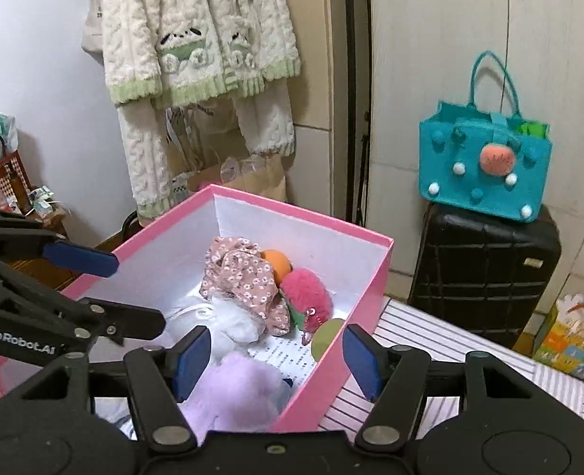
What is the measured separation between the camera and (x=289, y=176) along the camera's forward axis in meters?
1.336

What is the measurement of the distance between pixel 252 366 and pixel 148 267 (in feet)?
0.514

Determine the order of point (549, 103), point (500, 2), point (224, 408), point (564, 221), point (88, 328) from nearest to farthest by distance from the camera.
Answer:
point (88, 328), point (224, 408), point (500, 2), point (549, 103), point (564, 221)

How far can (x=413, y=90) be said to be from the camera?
829 mm

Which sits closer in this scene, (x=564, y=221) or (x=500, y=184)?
(x=500, y=184)

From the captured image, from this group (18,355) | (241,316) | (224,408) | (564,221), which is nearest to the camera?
(18,355)

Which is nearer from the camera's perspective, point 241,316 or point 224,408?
point 224,408

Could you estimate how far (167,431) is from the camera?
0.053m

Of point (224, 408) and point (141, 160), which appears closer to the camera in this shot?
point (224, 408)

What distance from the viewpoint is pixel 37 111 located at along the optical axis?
992 millimetres

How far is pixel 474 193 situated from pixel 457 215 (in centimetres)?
6.6

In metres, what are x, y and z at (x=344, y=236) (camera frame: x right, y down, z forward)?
(0.046, -0.001, 0.309)

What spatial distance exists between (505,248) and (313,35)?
2.669 ft

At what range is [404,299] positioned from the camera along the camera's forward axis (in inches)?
47.06

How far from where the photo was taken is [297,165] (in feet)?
4.232

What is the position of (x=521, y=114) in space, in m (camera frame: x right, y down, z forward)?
(0.578, -0.311, 0.714)

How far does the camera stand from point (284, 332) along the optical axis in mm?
314

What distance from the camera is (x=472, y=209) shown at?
0.742 meters

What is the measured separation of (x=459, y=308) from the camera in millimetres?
835

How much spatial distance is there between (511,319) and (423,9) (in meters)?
0.807

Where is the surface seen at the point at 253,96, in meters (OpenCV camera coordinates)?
(-0.119, -0.452, 1.072)

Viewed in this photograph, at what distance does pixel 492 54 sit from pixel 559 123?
0.245 meters

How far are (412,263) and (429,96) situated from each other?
0.542 meters
